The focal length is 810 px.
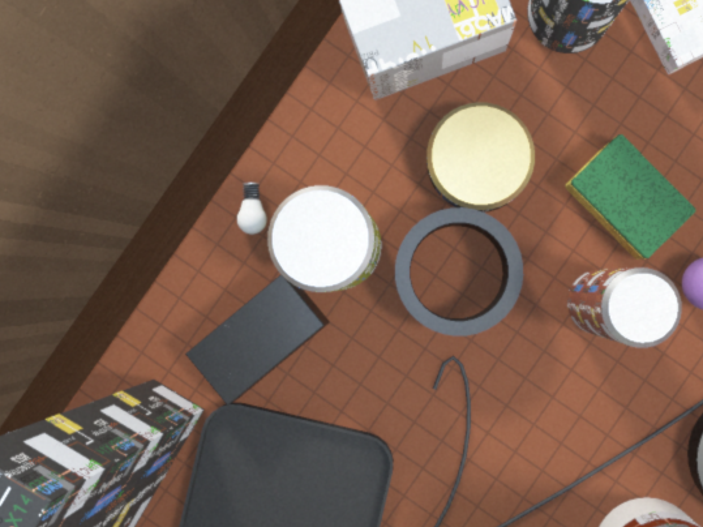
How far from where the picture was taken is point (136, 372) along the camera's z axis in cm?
68.6

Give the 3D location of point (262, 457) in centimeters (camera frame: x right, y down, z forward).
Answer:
(-7.2, 15.8, 67.2)

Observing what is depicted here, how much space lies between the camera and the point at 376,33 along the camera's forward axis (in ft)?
1.95

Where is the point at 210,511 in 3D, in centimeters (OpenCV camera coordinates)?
(-11.4, 20.3, 67.5)

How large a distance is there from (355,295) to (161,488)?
0.23 metres

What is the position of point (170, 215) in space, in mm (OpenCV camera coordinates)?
(-356, -94, 1641)

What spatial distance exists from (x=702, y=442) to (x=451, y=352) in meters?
0.21

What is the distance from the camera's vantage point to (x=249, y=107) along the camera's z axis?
1632mm

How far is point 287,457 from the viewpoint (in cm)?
67.1

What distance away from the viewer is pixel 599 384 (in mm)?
653

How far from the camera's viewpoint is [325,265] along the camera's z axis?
56.3cm

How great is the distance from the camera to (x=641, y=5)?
2.101 feet

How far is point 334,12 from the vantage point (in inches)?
63.82

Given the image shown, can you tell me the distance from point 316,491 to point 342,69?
0.35 meters

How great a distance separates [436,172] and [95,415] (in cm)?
30.1

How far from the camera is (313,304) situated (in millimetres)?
662

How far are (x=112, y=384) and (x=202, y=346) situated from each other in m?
0.10
